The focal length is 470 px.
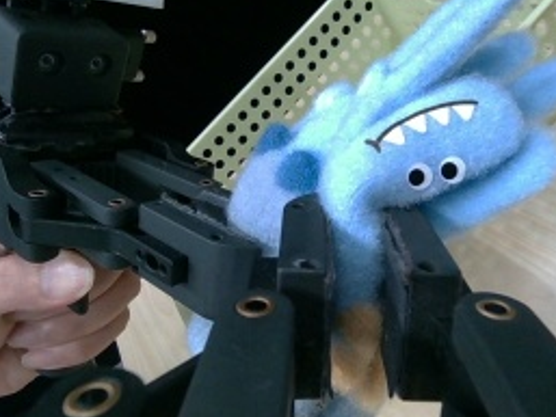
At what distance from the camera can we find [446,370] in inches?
2.79

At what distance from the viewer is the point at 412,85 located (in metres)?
0.089

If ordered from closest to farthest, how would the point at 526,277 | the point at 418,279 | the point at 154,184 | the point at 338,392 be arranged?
1. the point at 418,279
2. the point at 338,392
3. the point at 154,184
4. the point at 526,277

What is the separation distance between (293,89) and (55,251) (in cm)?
30.4

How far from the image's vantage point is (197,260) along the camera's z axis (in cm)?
12.5

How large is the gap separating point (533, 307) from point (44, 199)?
0.749 feet

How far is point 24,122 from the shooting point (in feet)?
0.563

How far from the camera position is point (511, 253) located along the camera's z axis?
10.22 inches

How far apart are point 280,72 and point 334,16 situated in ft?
0.233

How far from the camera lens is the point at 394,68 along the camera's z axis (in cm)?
9.4

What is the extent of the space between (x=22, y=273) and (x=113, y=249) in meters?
0.044

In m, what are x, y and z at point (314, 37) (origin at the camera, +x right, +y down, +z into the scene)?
(0.033, -0.149, 0.406)

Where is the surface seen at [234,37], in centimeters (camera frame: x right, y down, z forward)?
(-8.3, -33.4, 91.3)

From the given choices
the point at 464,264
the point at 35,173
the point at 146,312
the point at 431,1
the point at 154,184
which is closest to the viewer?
the point at 35,173

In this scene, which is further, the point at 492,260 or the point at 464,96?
the point at 492,260

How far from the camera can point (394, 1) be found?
399 mm

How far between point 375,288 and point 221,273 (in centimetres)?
4.6

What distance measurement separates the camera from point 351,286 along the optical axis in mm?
88

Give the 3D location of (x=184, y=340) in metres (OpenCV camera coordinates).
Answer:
(-0.078, 0.112, 0.404)

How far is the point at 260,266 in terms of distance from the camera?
0.094 m

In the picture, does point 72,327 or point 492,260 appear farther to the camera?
point 492,260

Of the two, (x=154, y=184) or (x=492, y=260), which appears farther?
(x=492, y=260)

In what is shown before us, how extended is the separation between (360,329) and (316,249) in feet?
0.076
